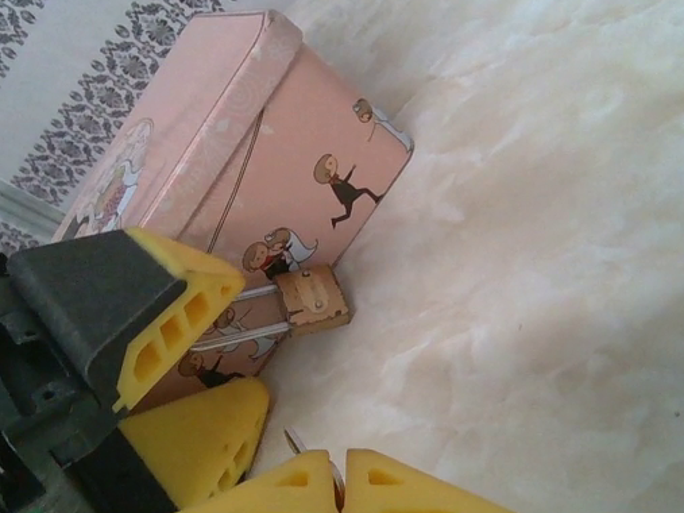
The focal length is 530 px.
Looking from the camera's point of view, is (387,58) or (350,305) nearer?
(350,305)

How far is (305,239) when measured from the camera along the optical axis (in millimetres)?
239

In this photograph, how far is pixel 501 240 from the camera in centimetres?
18.4

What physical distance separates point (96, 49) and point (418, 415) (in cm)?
56.7

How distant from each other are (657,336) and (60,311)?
0.154 m

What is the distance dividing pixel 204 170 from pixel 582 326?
0.473 feet

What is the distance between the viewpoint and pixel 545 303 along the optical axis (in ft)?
0.524

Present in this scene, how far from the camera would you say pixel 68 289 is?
0.478 feet

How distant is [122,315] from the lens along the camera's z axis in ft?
0.454

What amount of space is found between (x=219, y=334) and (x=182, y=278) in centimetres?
7.9

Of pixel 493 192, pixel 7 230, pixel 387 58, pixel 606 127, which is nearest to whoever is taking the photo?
pixel 606 127

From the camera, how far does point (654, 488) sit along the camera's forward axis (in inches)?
4.59

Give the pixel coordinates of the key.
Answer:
(294,443)

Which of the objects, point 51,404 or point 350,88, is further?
point 350,88

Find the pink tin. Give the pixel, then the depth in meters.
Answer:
(239, 112), 0.203 meters

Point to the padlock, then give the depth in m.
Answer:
(315, 299), 0.225 m

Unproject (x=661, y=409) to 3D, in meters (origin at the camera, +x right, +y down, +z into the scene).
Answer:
(0.075, 0.036, 0.123)

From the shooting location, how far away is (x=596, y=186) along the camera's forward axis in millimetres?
166

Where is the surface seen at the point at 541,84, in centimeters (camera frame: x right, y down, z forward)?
(7.6, -6.6, 20.6)

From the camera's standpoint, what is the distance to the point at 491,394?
0.518ft
